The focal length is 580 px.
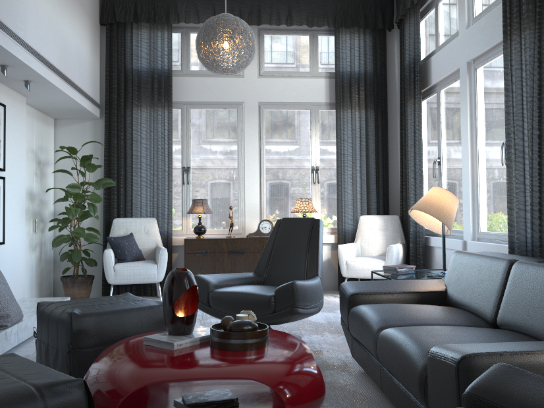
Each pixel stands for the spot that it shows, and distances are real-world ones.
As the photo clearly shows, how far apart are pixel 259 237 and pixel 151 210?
3.95 ft

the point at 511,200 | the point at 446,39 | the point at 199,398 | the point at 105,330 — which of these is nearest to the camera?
the point at 199,398

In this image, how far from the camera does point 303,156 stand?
6.49 m

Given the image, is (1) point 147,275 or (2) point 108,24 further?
(2) point 108,24

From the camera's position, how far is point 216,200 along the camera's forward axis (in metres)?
6.41

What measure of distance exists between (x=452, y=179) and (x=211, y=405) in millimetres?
3548

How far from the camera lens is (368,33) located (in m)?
6.43

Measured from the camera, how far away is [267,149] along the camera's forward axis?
6.46m

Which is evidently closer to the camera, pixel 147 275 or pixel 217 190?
pixel 147 275

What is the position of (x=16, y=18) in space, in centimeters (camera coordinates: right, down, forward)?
(-166, -121, 382)

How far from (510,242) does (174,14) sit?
13.9 feet

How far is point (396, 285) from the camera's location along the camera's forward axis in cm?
341

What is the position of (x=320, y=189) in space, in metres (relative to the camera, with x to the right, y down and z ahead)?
(0.54, -0.16, 6.50)

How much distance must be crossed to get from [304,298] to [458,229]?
2227 millimetres

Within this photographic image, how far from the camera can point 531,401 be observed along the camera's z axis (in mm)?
1348

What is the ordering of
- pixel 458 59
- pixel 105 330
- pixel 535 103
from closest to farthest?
pixel 105 330 < pixel 535 103 < pixel 458 59

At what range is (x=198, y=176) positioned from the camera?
6.40 metres

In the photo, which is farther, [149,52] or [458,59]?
[149,52]

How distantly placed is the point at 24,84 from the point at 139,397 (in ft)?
9.85

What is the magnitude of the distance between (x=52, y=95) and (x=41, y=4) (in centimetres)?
95

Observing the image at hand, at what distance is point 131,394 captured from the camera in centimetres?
270

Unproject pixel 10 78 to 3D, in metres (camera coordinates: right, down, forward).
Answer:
(-1.96, -0.95, 4.42)

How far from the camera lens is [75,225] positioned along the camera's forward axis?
593 cm
